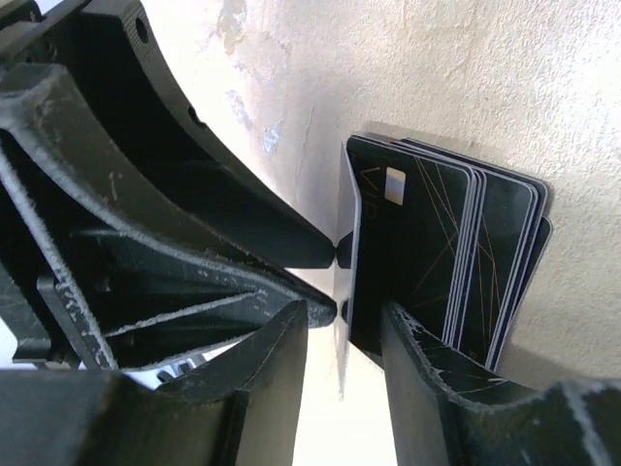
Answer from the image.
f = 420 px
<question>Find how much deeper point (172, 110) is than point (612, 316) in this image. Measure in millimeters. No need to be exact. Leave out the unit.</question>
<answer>49</answer>
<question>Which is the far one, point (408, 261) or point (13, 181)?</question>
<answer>point (408, 261)</answer>
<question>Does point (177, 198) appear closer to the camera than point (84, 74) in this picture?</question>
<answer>Nope</answer>
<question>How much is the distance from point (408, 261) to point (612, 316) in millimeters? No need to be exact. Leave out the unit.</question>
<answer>59</answer>
